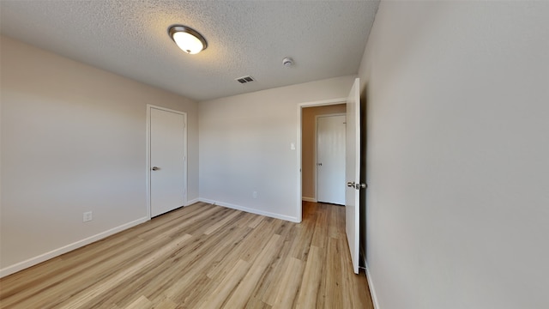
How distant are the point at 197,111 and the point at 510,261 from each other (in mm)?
3991

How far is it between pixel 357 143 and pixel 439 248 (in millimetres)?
1091

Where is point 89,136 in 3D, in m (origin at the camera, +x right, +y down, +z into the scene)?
(-2.32, -0.22, 2.04)

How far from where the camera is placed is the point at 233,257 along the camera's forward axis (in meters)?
1.80

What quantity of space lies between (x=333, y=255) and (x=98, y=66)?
12.0 ft

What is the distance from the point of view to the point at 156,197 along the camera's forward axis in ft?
9.10

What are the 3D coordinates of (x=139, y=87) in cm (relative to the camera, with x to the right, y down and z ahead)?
(-208, -104, 251)

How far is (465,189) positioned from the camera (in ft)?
1.43

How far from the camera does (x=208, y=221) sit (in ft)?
8.65

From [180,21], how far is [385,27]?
1561 mm

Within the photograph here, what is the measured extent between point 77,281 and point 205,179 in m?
2.15

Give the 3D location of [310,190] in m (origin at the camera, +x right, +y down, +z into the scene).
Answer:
(0.80, 0.82, 3.66)

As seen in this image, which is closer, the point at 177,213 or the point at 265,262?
the point at 265,262

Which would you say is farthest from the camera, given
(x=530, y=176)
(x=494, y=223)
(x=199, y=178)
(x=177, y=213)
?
(x=199, y=178)

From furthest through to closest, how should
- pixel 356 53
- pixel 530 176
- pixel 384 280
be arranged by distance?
1. pixel 356 53
2. pixel 384 280
3. pixel 530 176

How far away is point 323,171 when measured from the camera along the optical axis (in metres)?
3.57

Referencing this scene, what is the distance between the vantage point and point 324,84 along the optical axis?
2412 mm

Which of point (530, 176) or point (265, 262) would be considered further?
point (265, 262)

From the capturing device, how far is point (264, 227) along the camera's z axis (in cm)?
246

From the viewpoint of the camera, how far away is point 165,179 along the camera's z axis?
292cm

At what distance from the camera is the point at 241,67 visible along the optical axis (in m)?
2.08

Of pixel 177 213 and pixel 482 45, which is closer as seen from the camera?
pixel 482 45

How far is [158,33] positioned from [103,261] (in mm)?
2368
